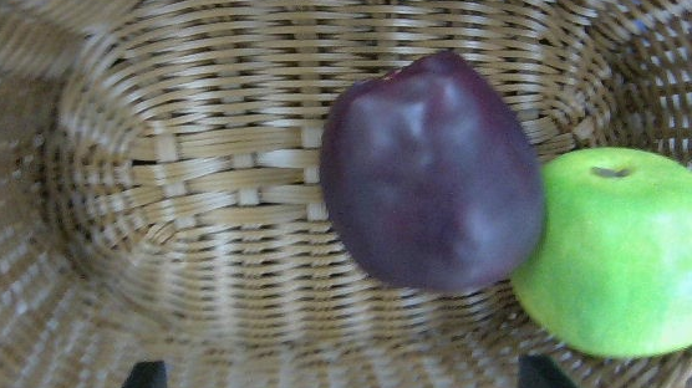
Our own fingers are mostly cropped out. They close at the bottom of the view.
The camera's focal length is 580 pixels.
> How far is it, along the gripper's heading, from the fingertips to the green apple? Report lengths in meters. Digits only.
0.056
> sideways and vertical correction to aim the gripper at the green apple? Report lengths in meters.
0.103 to the right, 0.007 up
